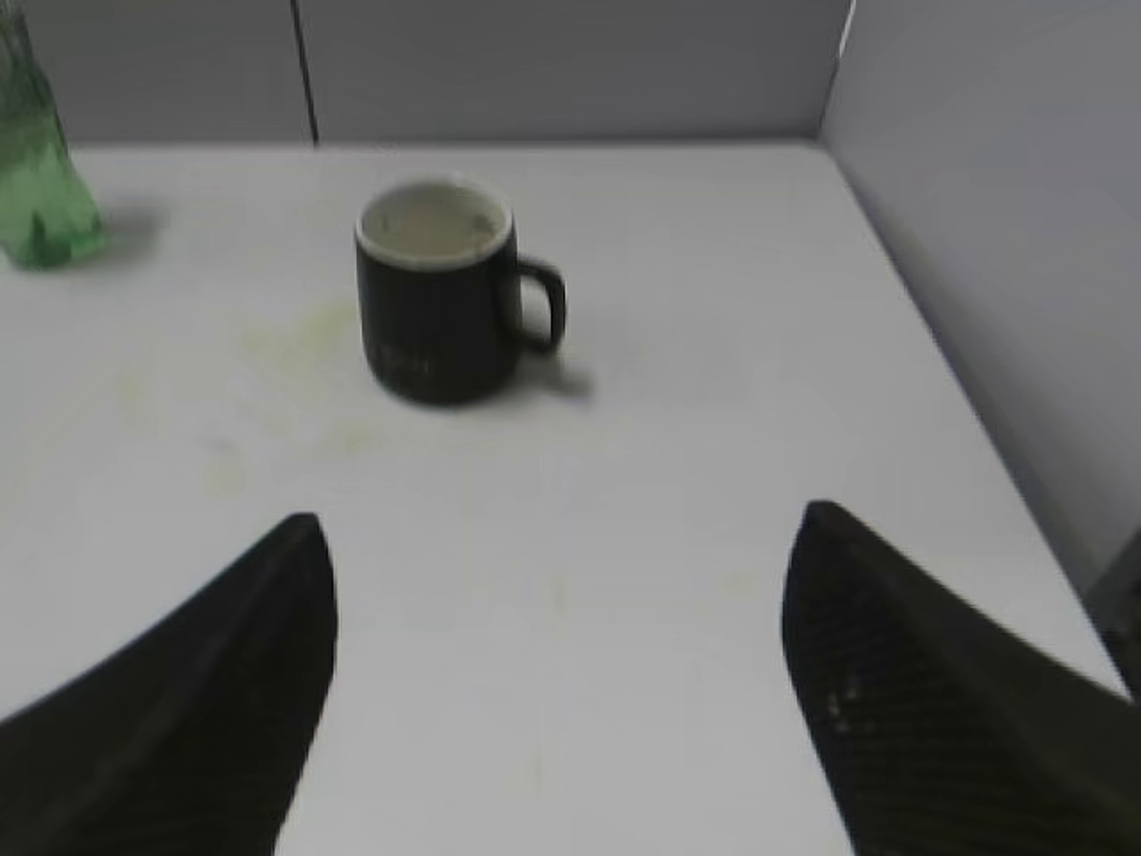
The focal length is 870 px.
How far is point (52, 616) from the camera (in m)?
0.380
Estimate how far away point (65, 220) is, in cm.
53.6
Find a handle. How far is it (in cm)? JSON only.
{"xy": [537, 271], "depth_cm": 44.1}
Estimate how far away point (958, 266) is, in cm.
54.6
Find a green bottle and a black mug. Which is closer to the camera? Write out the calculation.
Green bottle: at (49, 214), depth ≈ 52.8 cm
Black mug: at (441, 271), depth ≈ 41.5 cm
Depths: 41.5 < 52.8
Closer to the camera: black mug
